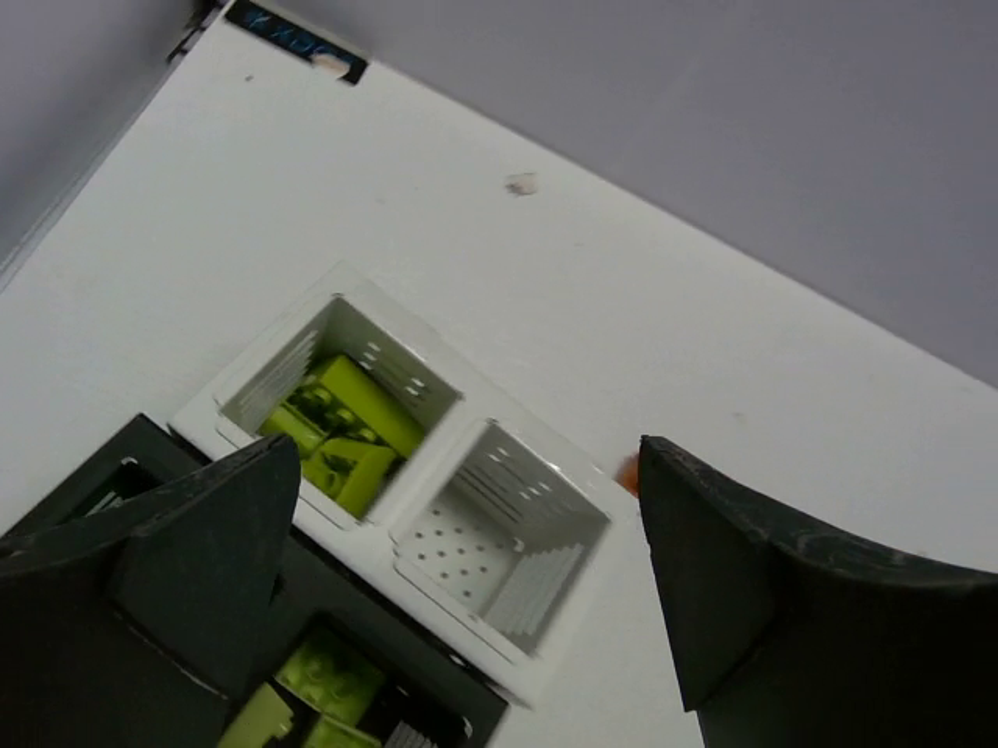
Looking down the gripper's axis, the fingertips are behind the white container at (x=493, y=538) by 81 millimetres.
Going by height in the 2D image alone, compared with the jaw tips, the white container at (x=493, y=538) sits lower.
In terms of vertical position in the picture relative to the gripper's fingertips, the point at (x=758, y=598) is further down.
